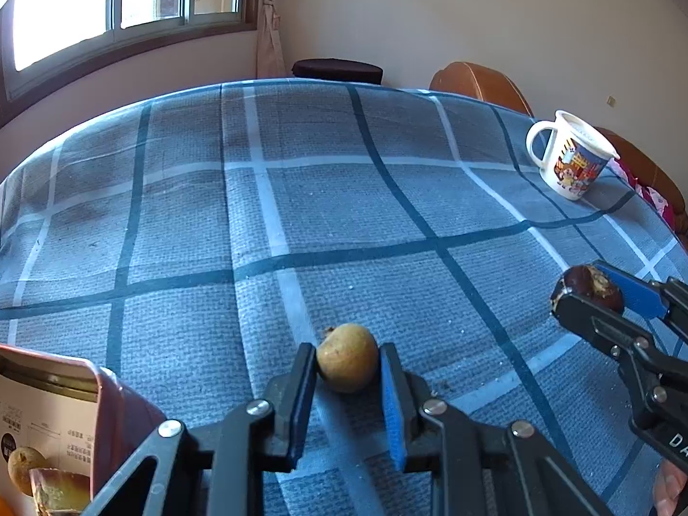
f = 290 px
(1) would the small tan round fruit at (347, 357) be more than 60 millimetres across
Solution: No
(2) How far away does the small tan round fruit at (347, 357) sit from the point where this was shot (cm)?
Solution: 10.5
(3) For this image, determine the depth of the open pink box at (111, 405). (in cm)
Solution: 6.0
